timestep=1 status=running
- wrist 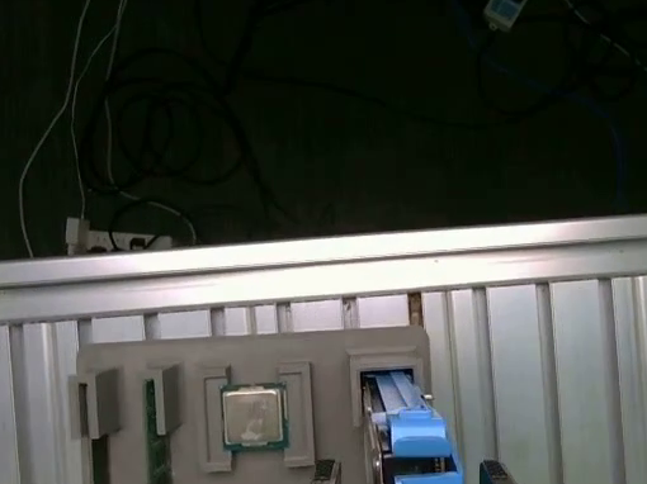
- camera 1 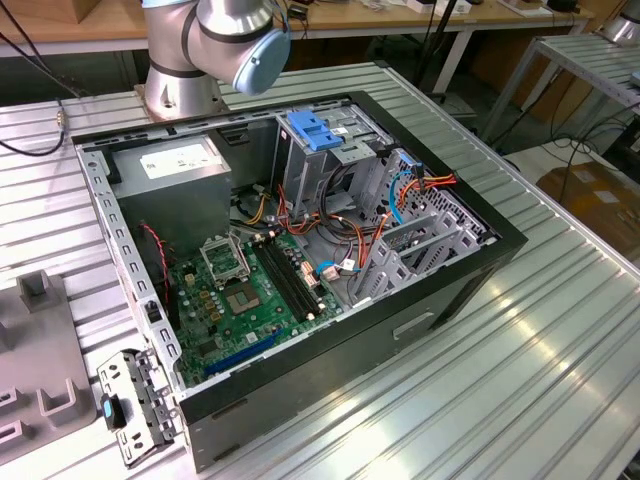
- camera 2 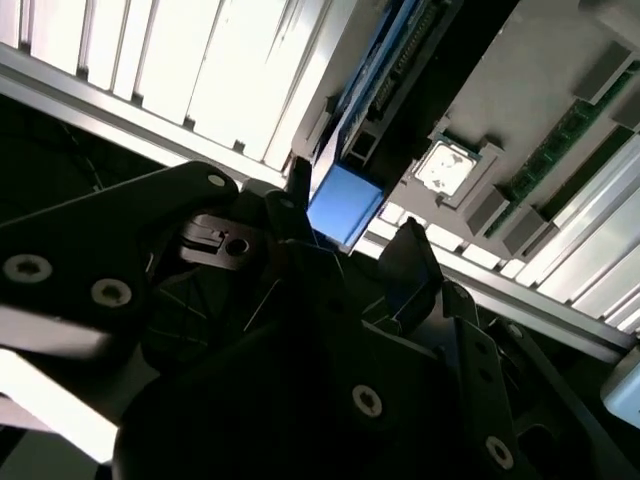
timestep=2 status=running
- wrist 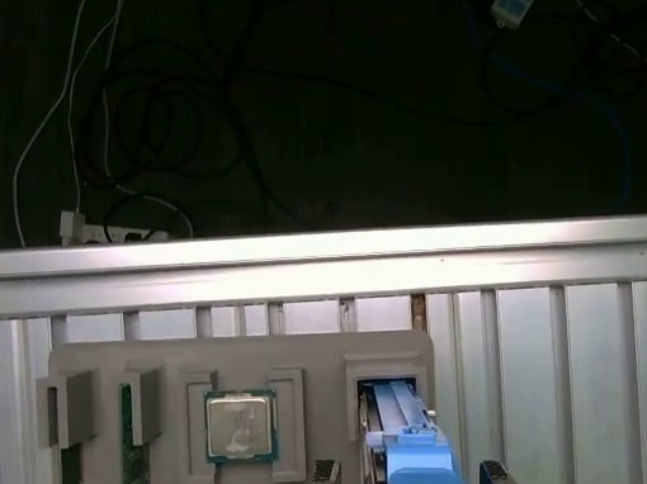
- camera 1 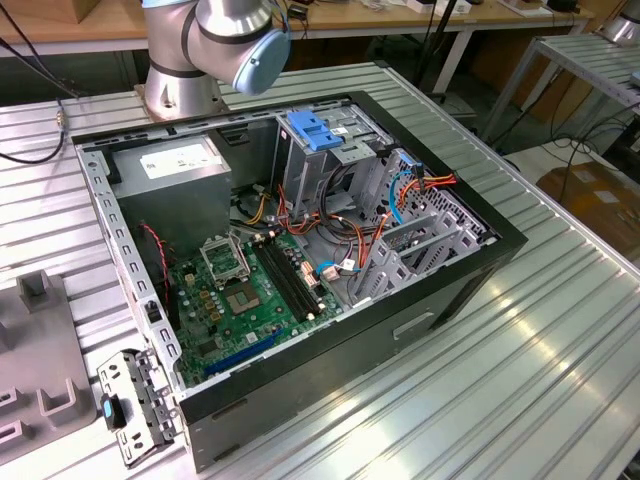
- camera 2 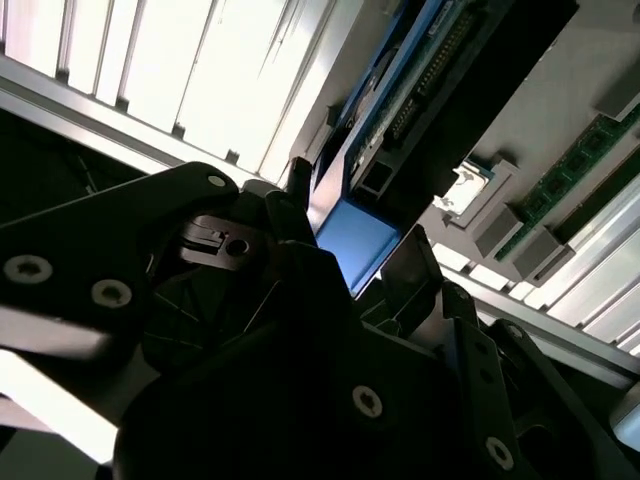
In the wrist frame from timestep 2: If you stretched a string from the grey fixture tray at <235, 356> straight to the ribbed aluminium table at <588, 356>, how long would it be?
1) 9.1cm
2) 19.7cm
2
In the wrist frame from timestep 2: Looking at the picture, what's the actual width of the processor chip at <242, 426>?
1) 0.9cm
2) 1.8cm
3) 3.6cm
3
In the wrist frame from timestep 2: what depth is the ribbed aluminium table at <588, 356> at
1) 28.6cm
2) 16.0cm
1
